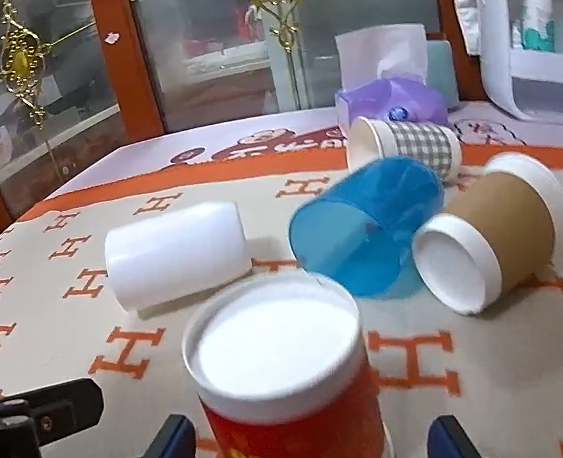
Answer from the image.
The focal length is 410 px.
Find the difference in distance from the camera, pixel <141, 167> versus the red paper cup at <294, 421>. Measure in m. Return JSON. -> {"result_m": 0.554}
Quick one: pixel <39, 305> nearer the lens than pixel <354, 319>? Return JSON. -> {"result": false}
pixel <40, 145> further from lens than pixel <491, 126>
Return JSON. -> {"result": true}
